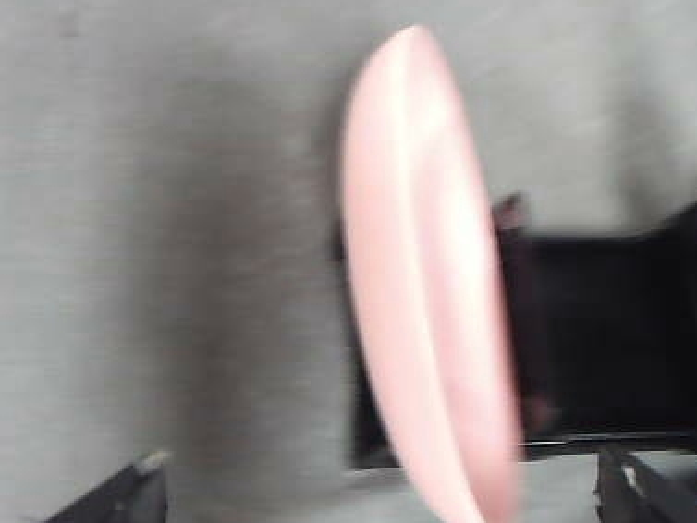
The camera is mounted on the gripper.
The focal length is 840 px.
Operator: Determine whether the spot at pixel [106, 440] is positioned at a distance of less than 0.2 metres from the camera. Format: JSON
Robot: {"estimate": false}
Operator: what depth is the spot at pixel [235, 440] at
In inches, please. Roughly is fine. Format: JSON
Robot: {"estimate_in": 15}
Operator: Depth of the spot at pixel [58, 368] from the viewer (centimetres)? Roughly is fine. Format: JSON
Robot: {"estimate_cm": 39}
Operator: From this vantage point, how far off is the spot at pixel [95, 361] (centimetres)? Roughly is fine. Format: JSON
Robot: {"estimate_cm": 39}
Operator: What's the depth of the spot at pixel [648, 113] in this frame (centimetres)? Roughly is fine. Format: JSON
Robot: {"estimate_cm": 49}
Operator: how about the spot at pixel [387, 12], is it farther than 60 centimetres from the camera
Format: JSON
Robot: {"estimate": false}
